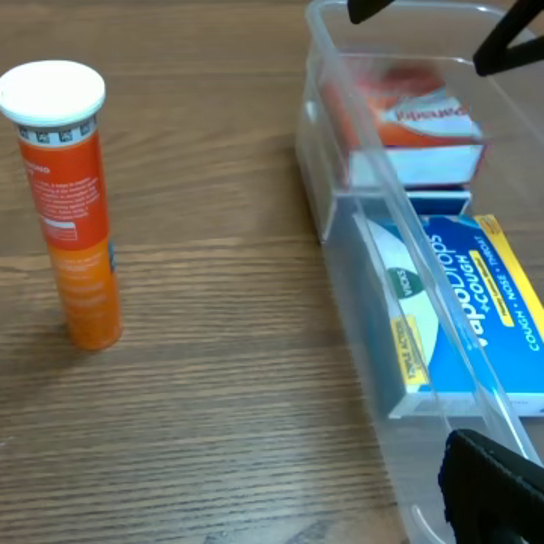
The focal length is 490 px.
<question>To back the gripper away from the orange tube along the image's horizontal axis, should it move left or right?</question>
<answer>Right</answer>
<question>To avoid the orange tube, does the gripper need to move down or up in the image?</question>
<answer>Down</answer>
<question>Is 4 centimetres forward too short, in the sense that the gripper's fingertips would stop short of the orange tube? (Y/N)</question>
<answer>Y</answer>
